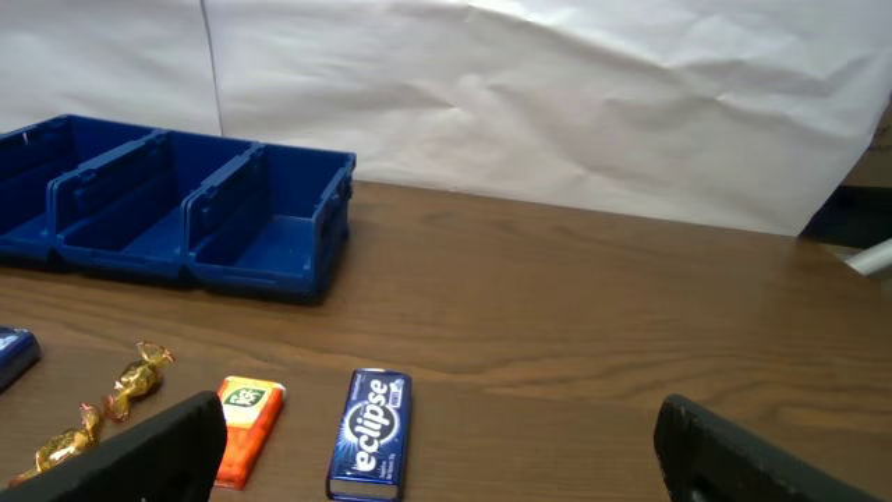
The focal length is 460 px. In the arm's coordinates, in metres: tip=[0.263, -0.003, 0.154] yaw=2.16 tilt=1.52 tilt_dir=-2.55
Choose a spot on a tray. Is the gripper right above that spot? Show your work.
Tray: at (265, 195)
Where the gripper would land: below the picture
Error right in the picture ≈ -0.175 m
Error up in the picture ≈ 0.355 m
Picture right, in the arm's axes = (cos(yaw), sin(yaw)) = (cos(2.16), sin(2.16)) = (-0.556, 0.831)
Picture up, in the arm's axes = (-sin(yaw), cos(yaw)) = (-0.831, -0.556)
Move = error right * picture right + error up * picture up = -0.175 * (-0.556, 0.831) + 0.355 * (-0.831, -0.556) = (-0.198, -0.343) m
Target = tip + move = (0.263, -0.003) + (-0.198, -0.343) = (0.065, -0.346) m
Distance to move = sqrt((-0.198)^2 + (-0.343)^2) = 0.396 m
Lined up (within 0.02 m)? 0.396 >= 0.02, so no
